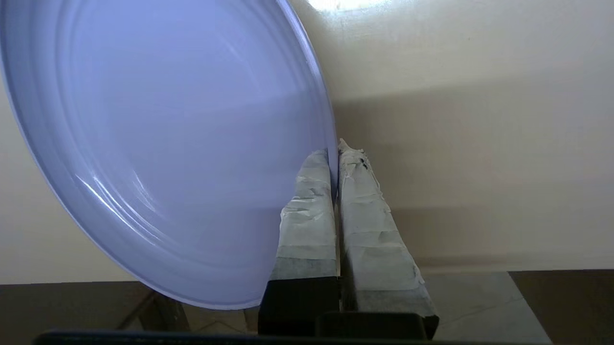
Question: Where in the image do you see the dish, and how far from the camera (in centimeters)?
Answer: (168, 134), 18.7 cm

